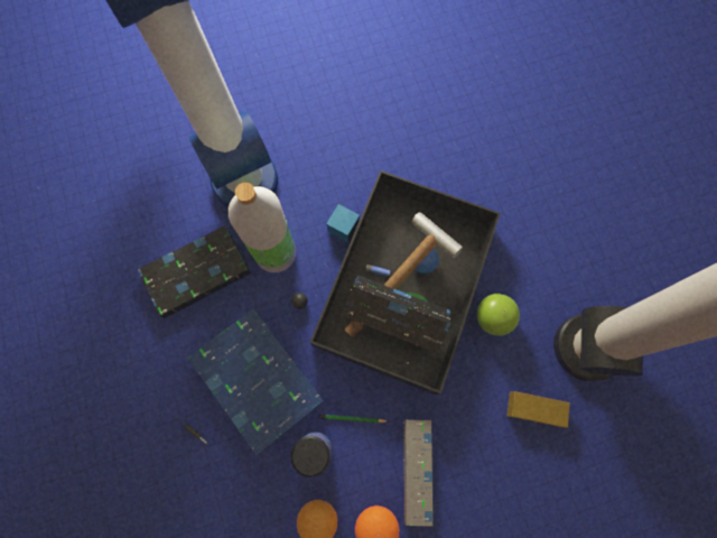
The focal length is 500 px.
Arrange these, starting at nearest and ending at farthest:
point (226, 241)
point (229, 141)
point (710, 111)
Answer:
point (229, 141)
point (226, 241)
point (710, 111)

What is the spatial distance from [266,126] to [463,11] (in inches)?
22.34

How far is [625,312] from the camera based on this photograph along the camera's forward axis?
77.7cm

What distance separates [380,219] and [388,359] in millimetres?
299

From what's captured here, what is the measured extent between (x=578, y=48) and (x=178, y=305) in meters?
1.095

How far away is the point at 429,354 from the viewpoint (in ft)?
3.291

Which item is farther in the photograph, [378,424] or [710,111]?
[710,111]

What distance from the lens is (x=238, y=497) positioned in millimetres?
932

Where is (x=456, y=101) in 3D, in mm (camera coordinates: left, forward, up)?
(-228, 1162, 390)

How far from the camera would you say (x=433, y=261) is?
100.1 cm

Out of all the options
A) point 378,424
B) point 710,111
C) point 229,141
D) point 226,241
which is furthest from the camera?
point 710,111

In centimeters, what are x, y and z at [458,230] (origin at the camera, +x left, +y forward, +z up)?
(-21.6, 107.4, 8.3)

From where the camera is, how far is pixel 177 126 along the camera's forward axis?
1136mm

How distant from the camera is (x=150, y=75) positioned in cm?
117.0

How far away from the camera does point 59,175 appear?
110.0cm

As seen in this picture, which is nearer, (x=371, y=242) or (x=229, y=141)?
(x=229, y=141)

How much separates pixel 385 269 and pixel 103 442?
64.4cm

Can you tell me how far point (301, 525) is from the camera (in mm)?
867

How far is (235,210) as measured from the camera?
2.622 ft

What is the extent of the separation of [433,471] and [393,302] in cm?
33.5

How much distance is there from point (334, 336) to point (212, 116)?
473 millimetres

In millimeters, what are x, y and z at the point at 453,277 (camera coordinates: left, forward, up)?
(-198, 1046, -18)
